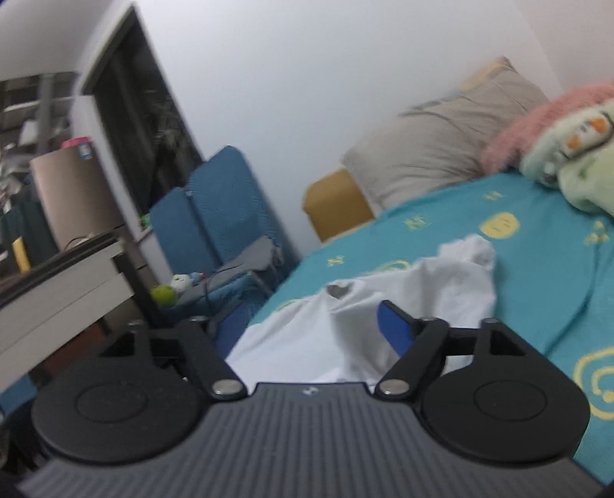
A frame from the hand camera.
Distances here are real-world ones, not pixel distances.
Prompt: Calculate the distance from the point at (142, 128) to the point at (277, 276).
Response: Approx. 133.5 cm.

Prompt: Checking: how far is the point at (354, 276) from my camera right now?
Response: Approx. 52.0 cm.

Prompt: How much distance separates the camera from the point at (347, 474)?
Response: Approx. 3.4 cm.

Prompt: Is the point at (277, 276) at a shallower depth than the point at (166, 104)?
Response: Yes.

Prompt: Estimate the camera's range to the point at (142, 128).
Response: Approx. 148.0 cm.

